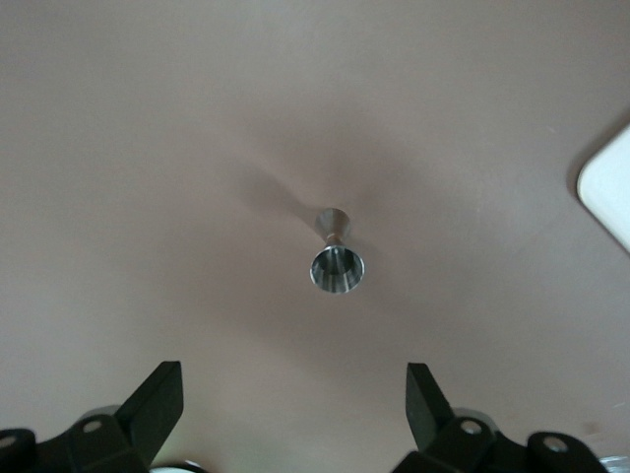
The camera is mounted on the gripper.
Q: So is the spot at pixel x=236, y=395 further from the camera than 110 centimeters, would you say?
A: no
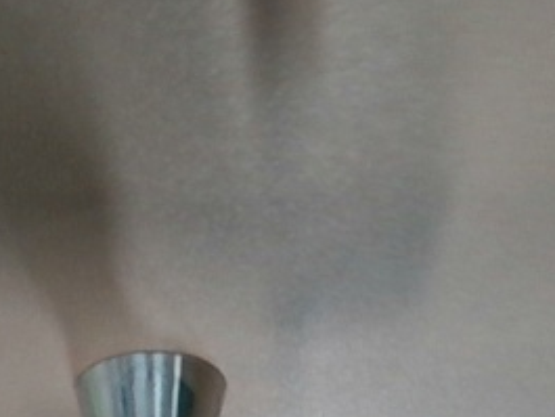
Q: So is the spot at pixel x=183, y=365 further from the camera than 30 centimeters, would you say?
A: no
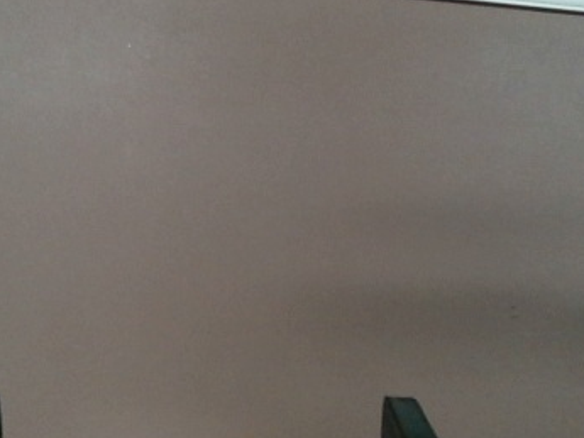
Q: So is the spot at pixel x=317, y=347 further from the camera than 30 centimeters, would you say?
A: yes
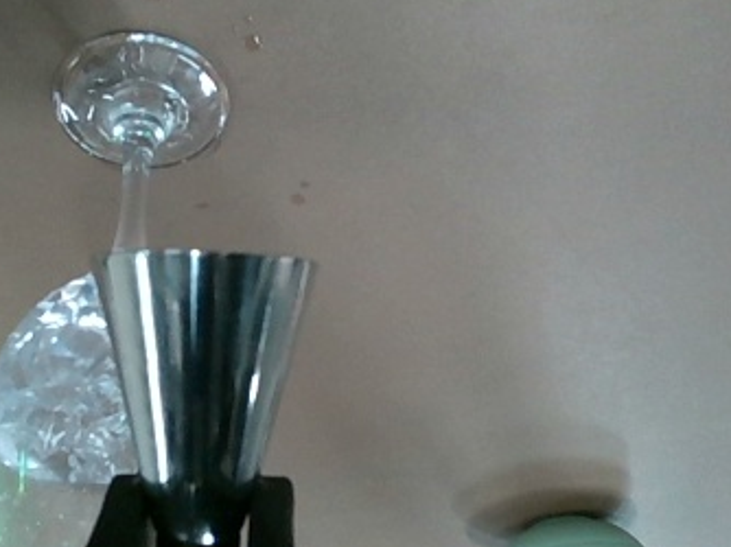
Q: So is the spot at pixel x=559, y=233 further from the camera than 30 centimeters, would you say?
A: yes
